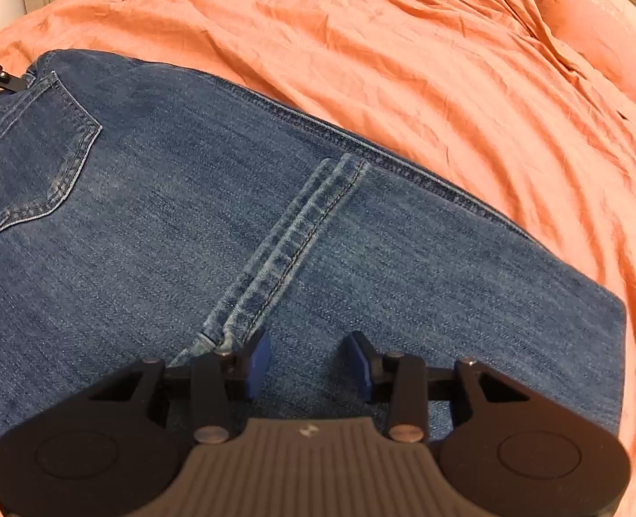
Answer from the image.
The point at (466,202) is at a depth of 0.195 m.
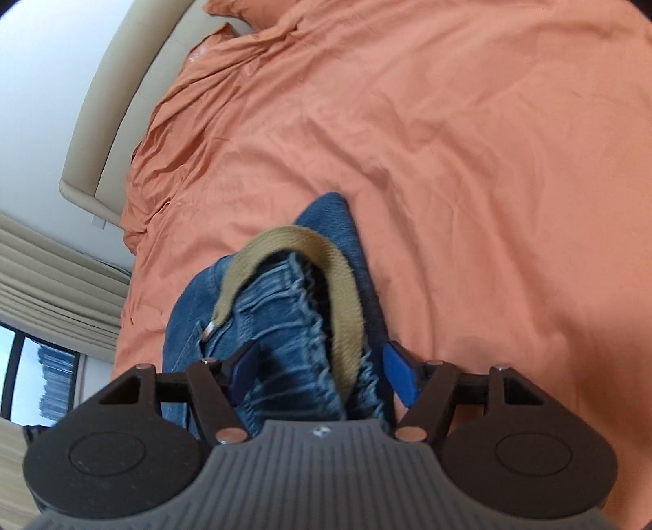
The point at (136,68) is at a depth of 0.786 m.
